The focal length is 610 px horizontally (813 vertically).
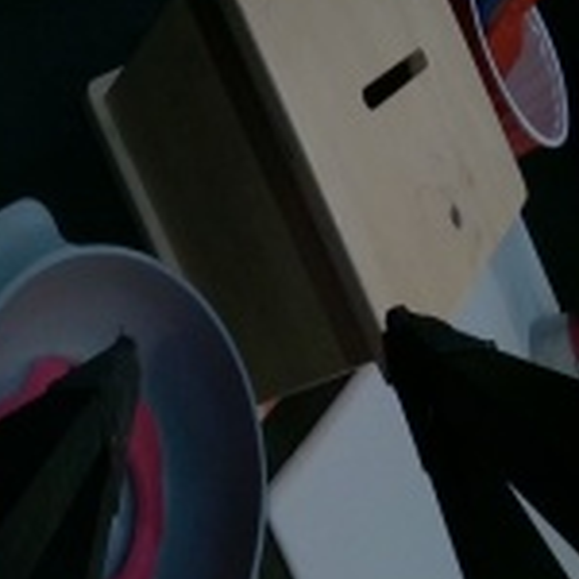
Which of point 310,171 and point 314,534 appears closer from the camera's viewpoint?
point 310,171

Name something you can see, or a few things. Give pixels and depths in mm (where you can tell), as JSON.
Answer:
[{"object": "pale wooden box", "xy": [341, 125], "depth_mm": 261}, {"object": "pink dough ring", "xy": [137, 561]}]

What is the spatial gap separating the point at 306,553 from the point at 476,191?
0.18 metres

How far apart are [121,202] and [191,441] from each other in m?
0.11

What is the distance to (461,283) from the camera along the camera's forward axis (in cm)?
29.2

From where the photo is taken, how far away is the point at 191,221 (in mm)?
311

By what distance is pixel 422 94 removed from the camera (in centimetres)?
30.4

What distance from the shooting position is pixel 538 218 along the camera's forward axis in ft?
1.99

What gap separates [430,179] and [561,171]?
44.0 cm

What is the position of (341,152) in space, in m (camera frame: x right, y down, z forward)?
(0.022, -0.044, 0.257)

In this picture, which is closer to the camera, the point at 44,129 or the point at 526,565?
the point at 526,565

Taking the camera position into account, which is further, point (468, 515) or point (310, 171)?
point (310, 171)

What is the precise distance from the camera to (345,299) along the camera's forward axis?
27.0 centimetres

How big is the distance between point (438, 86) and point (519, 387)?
234 millimetres

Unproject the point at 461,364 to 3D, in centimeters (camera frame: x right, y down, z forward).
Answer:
(3.1, 1.0, 11.3)

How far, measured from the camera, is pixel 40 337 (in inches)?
9.61

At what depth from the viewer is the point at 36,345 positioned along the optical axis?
0.801ft

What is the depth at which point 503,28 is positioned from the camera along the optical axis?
41.8 centimetres
